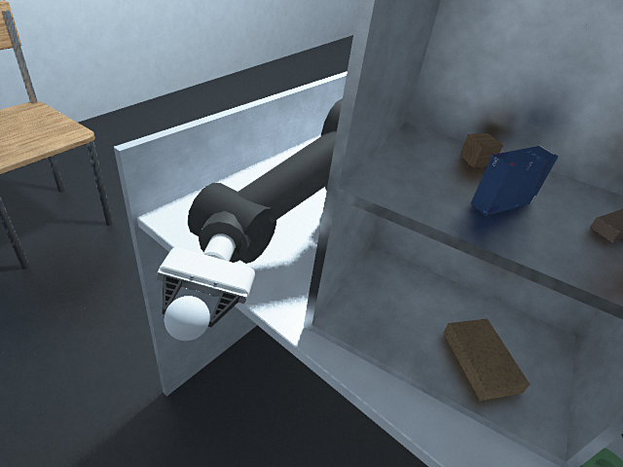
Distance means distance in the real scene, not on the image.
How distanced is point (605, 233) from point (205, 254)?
0.541 m

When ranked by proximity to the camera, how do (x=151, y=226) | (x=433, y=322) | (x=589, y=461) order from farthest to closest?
1. (x=151, y=226)
2. (x=433, y=322)
3. (x=589, y=461)

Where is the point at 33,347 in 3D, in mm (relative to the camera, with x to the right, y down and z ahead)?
(-951, 392, 1453)

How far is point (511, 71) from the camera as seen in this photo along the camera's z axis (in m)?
0.611

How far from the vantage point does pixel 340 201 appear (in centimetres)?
57.8

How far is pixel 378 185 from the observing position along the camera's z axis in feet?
1.849

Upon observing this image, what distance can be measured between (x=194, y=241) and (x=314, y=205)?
30.2 cm

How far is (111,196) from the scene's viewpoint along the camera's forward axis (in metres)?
2.130

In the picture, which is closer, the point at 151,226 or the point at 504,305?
the point at 504,305

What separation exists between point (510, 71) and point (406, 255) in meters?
0.397

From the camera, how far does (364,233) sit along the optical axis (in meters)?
0.800

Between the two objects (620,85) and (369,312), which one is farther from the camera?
(369,312)

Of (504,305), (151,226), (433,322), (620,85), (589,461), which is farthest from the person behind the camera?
(151,226)

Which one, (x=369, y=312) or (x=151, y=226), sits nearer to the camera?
(x=369, y=312)

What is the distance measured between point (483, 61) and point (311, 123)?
0.674 metres

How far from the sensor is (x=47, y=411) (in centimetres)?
129.9

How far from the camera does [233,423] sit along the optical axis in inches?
52.65

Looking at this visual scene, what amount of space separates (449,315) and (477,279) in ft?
0.333

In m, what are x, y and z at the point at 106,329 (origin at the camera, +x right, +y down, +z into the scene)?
(-0.745, 0.349, 1.542)

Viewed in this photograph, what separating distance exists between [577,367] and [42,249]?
1.932 meters

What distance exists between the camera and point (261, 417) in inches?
53.64

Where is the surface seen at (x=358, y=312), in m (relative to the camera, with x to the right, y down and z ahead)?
(0.085, 0.142, 0.761)

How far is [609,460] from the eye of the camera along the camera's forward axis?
607mm
